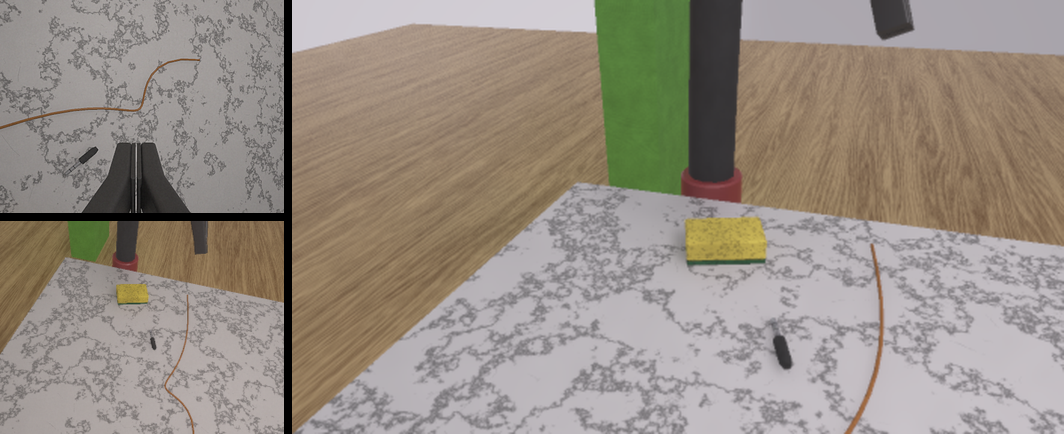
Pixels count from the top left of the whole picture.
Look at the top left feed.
Along the approach axis only, how far from the fingertips to the plug in metres? Answer in JSON.
Answer:
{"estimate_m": 0.213}
How far apart sideways are the gripper tips and the plug, and in what direction in metres? Answer in JSON. Count right as positive.
Answer:
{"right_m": -0.089}
